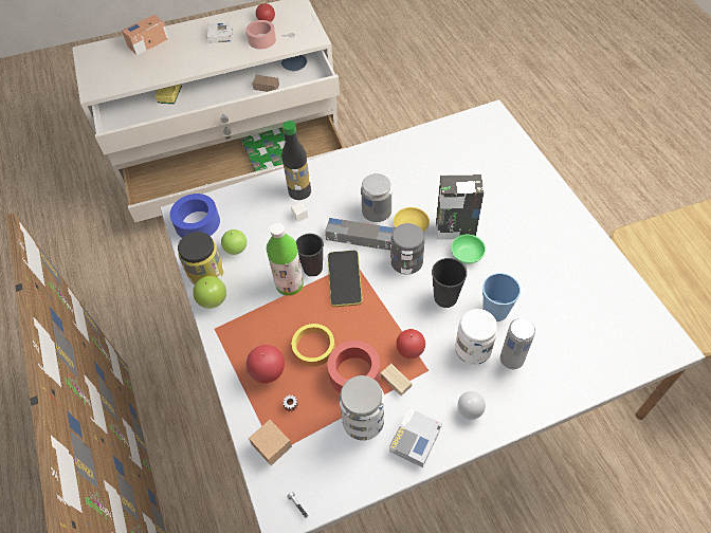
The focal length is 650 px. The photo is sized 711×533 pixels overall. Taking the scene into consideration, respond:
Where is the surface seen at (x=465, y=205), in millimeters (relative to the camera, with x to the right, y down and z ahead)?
(251, -139, 1492)

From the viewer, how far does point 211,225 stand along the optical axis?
1612 millimetres

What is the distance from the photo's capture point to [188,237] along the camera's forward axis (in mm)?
1493

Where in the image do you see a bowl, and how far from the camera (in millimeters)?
(468, 249), 1575 millimeters

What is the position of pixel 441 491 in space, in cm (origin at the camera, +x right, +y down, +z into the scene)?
(25.6, 66.5, 193.1)

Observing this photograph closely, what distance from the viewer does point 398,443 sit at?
4.215 ft

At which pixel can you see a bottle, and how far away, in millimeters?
[295, 164], 1580 millimeters

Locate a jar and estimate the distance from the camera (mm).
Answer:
(200, 256), 1461 mm

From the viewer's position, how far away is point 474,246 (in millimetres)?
1575

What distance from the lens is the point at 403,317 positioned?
4.850 ft

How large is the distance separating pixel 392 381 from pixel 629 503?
39.11 inches

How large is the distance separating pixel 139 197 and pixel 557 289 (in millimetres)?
1634

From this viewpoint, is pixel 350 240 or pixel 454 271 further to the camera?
pixel 350 240

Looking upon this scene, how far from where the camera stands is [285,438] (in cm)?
129.0

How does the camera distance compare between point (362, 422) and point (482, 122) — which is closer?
point (362, 422)

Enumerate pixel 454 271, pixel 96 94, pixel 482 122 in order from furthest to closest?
pixel 96 94
pixel 482 122
pixel 454 271

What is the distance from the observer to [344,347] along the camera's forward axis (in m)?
1.386

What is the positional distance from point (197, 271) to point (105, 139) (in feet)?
2.929

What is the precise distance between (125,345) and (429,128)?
1265mm

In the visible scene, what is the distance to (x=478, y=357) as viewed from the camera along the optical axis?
1373 mm
